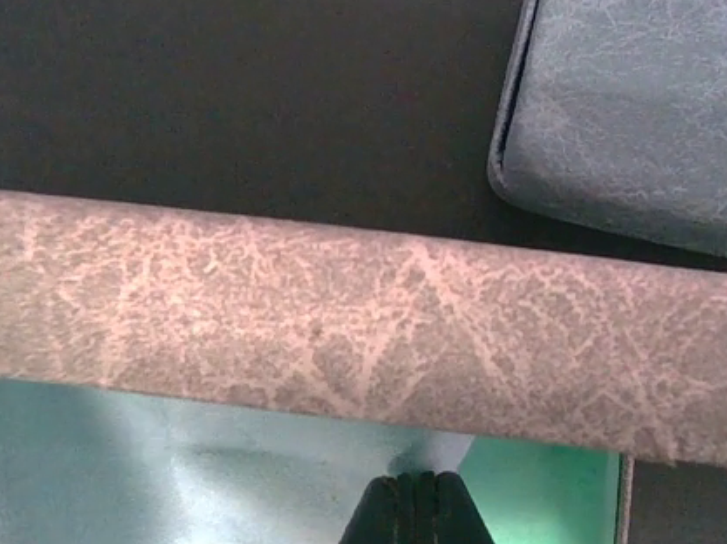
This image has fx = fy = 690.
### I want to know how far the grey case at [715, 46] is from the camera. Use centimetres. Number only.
10.9

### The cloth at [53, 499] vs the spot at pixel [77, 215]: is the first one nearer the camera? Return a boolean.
false

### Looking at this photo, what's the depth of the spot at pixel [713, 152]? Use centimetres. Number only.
10.7

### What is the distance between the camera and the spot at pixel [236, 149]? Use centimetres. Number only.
14.9

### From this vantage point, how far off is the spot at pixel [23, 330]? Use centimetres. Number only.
6.3

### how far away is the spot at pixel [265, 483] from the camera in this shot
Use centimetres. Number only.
11.2

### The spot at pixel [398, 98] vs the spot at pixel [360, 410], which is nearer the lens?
spot at pixel [360, 410]

